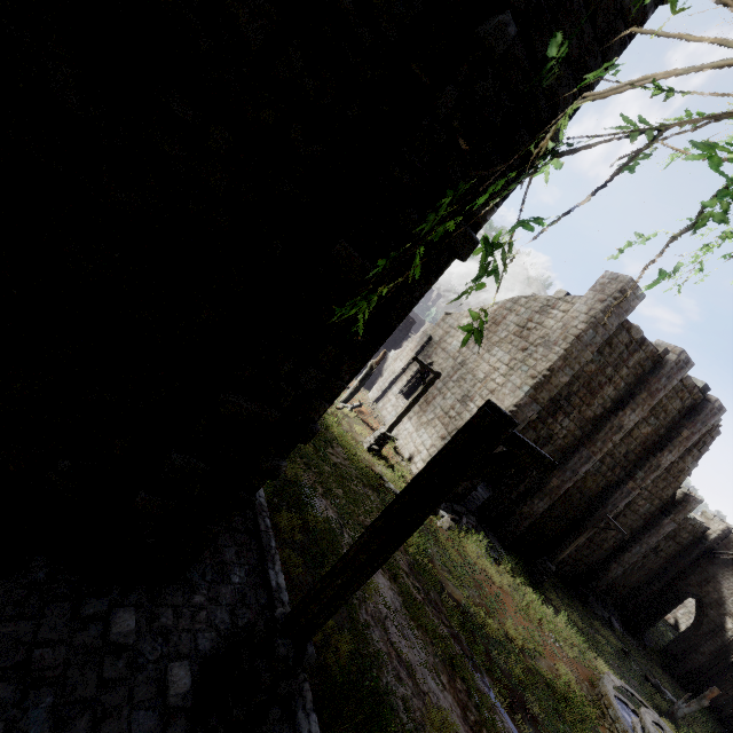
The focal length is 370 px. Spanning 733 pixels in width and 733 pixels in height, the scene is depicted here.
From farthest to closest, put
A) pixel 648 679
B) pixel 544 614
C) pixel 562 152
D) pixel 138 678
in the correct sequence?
pixel 648 679, pixel 544 614, pixel 138 678, pixel 562 152

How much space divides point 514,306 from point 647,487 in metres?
12.5

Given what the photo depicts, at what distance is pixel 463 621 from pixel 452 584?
1.33 meters

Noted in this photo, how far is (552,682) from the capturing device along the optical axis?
415 inches

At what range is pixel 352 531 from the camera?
10.4m

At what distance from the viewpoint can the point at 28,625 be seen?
12.6 feet

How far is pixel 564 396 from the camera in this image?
1638 centimetres

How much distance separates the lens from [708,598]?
2297 cm

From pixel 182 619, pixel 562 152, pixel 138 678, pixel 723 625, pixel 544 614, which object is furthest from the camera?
pixel 723 625

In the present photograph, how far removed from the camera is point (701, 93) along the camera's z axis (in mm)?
1038

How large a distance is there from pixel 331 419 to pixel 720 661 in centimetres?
2841

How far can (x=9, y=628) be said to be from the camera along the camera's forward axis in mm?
3738

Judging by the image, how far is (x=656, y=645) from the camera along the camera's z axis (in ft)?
78.4

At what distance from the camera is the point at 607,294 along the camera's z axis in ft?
48.0

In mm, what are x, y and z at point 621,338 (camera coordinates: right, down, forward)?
(10957, -1206, 15758)

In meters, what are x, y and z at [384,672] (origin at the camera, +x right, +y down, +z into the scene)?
(0.35, 6.03, 7.21)

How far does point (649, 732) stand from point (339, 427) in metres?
13.8

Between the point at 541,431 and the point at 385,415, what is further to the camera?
the point at 385,415

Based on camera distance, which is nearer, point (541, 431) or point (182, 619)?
point (182, 619)

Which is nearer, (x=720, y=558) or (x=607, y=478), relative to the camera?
(x=607, y=478)

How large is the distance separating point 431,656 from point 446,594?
2.61 metres

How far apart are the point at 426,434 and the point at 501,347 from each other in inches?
231

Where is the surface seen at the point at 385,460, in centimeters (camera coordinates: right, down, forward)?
(87, 435, 1688)
